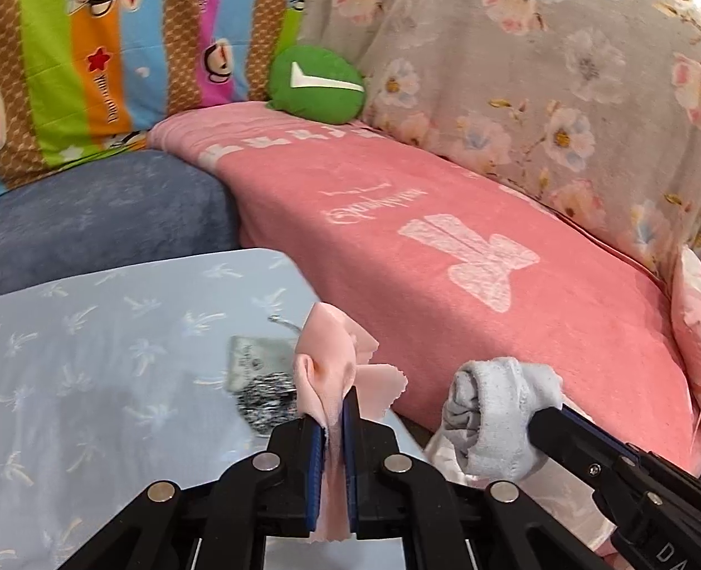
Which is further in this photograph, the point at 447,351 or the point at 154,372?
the point at 447,351

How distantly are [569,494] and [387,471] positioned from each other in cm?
45.9

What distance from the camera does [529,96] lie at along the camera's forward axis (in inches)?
30.16

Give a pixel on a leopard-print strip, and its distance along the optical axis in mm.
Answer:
(268,410), 286 mm

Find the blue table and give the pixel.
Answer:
(50,390)

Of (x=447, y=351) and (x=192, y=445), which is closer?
(x=192, y=445)

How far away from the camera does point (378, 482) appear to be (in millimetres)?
71

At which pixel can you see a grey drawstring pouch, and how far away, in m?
(257, 360), 0.350 m

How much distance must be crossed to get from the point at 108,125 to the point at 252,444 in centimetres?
90.0

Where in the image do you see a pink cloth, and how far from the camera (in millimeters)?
(329, 357), 120 millimeters

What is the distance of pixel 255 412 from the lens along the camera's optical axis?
0.285 meters

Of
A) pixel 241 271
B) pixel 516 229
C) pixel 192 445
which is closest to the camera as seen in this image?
pixel 192 445

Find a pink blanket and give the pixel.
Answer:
(468, 279)

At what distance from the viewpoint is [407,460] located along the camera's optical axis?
2.96 inches

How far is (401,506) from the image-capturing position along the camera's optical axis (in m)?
0.065

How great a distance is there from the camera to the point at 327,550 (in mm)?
211

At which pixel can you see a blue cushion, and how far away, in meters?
(67, 223), 0.480 meters

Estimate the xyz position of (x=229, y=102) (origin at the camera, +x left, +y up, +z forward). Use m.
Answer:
(0.393, 0.614, 0.973)

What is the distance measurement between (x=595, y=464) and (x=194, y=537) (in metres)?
0.130

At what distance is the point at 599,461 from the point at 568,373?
36.3 centimetres

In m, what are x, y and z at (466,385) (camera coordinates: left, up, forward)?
(-0.050, -0.043, 0.137)

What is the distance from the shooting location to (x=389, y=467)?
0.072 meters

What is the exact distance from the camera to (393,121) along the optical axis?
3.635 ft
